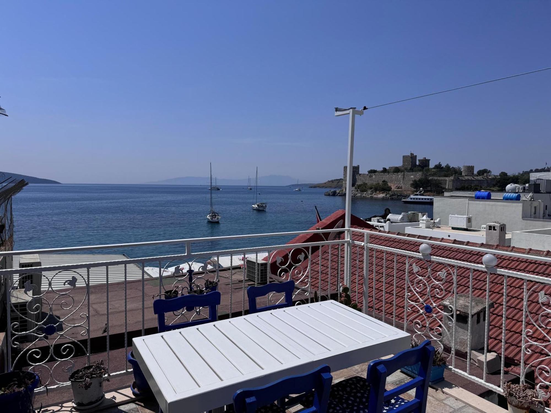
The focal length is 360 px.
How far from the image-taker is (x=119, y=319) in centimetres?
568

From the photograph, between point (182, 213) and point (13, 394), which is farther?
point (182, 213)

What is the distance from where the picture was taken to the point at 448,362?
3.65 meters

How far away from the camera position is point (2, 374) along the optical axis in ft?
7.14

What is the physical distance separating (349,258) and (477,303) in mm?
1482

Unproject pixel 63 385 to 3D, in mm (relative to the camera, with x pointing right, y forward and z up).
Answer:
(-1644, 2807, -1390)

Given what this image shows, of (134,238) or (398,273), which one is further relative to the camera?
(134,238)

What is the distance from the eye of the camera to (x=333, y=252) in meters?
8.94

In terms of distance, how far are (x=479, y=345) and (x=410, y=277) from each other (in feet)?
11.2

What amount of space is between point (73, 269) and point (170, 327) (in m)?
0.98

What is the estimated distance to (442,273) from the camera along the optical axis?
10.3 ft

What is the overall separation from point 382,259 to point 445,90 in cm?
428

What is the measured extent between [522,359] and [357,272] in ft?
5.88

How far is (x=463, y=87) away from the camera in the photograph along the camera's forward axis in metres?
5.83

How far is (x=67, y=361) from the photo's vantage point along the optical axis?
435cm

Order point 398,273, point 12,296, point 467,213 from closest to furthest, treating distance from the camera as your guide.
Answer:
point 12,296 < point 398,273 < point 467,213

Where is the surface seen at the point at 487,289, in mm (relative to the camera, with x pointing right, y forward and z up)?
(1656, 2826, -648)

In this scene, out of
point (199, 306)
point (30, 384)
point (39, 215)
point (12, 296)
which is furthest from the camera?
point (39, 215)

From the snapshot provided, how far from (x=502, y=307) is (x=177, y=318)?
5.77 meters

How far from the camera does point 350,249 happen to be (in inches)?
174

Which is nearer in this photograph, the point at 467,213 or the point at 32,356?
the point at 32,356

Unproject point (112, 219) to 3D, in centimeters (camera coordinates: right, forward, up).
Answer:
(-2638, 5866, -203)

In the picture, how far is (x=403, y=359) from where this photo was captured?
1664 mm
